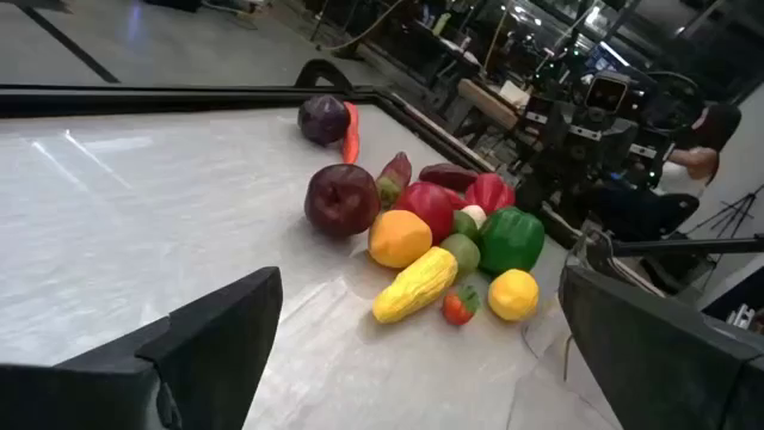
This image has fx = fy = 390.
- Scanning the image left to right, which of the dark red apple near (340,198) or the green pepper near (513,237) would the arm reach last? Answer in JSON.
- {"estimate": "the green pepper"}
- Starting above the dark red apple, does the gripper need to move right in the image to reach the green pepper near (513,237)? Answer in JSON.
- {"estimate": "yes"}
